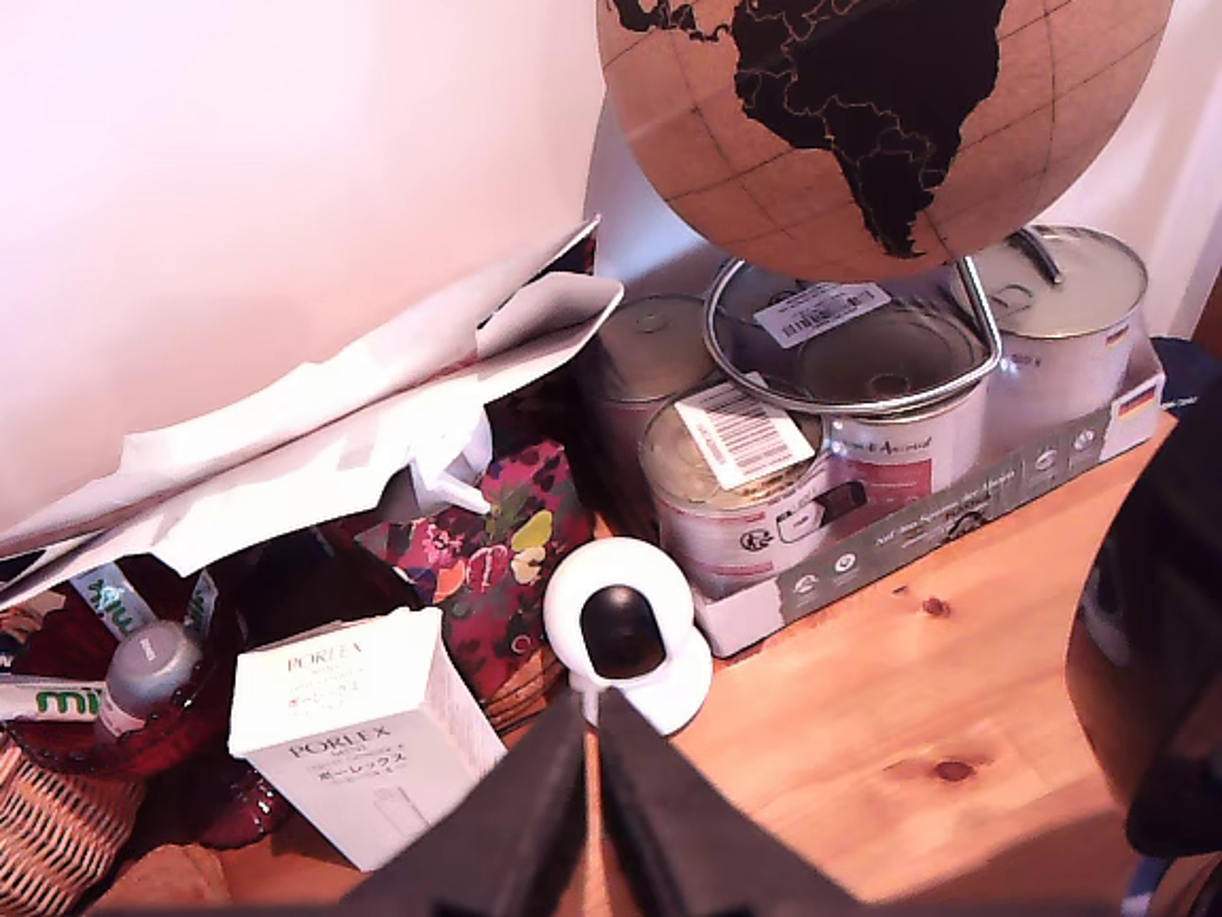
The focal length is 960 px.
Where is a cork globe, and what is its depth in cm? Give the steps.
Location: (843, 134)
Edges: (624, 133), (1112, 133)
Span in pixels = 1112 - 624 = 488 px
Actual span ≈ 20.0 cm
Distance from the camera = focal length · actual span / span in pixels = 960 · 20.0 / 488 = 39.3 cm
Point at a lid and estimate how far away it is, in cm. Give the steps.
Location: (643, 357)
Edges: (584, 361), (702, 338)
Span in pixels = √((702 - 584)² + (361 - 338)²) = 120 px
Actual span ≈ 7.7 cm
Distance from the camera = focal length · actual span / span in pixels = 960 · 7.7 / 120 = 61.6 cm
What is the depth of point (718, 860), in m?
0.09
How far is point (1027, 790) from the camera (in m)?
0.49
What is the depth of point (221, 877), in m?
0.57
